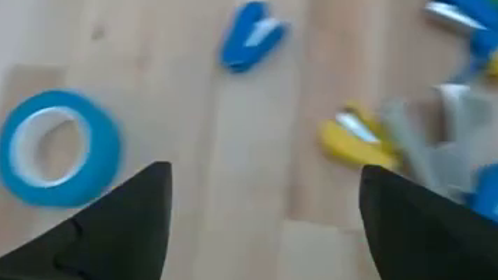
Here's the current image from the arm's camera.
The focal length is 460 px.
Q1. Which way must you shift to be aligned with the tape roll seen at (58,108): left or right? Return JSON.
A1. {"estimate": "left"}

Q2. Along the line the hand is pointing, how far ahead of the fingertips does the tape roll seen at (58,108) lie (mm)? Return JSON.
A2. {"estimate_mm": 133}

